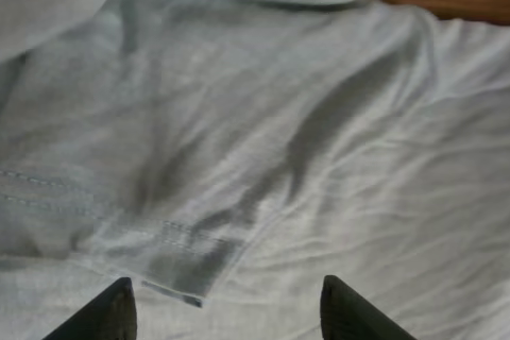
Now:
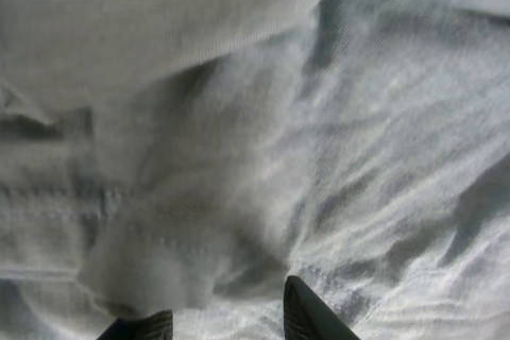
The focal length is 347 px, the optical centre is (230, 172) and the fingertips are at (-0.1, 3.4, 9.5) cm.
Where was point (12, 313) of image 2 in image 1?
out of view
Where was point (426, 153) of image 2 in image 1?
[246, 112]
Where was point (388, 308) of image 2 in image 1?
[261, 254]
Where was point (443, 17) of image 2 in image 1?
[222, 6]
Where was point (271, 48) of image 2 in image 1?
[75, 40]
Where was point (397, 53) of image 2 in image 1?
[189, 36]
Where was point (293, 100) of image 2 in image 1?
[114, 82]
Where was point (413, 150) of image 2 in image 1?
[234, 111]
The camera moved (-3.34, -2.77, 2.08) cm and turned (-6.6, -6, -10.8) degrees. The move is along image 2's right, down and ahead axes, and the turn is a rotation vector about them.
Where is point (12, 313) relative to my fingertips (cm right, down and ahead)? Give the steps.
In image 1: out of view, so can't triangulate
Depth ≈ 9.0 cm
Right of the camera = (x - centre x) · depth / focal length = (12 - 230) · 9.0 / 347 = -5.7 cm
Down from the camera = (y - centre y) · depth / focal length = (313 - 172) · 9.0 / 347 = 3.7 cm
Offset = (right, down, depth) - fingertips = (-5.7, 3.7, 9.0) - (-0.1, 3.4, 9.5) = (-5.6, 0.3, -0.5) cm
Between the fingers? no
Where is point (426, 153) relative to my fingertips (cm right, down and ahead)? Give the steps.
In image 1: (246, 112)
Lens distortion: small
Corrected for the turn = (246, 112) rotated by (6.6, 6, 10.8) degrees = (299, 77)
Shift in x = 299 - 426 = -127 px
Pixels from centre = 299 - 230 = 69 px
Depth = (focal length · move right - pixels from centre · move ahead) / shift = (347 · (-3.34) - 69 · 2.08) / (-127) = (-1158.98 - 143.52) / (-127) = -1302.5 / (-127) = 10.3 cm
Right of the camera = (x - centre x) · depth / focal length = (426 - 230) · 10.3 / 347 = 5.8 cm
Down from the camera = (y - centre y) · depth / focal length = (153 - 172) · 10.3 / 347 = -0.6 cm
Offset = (right, down, depth) - fingertips = (5.8, -0.6, 10.3) - (-0.1, 3.4, 9.5) = (5.9, -4.0, 0.8) cm
Between the fingers? no
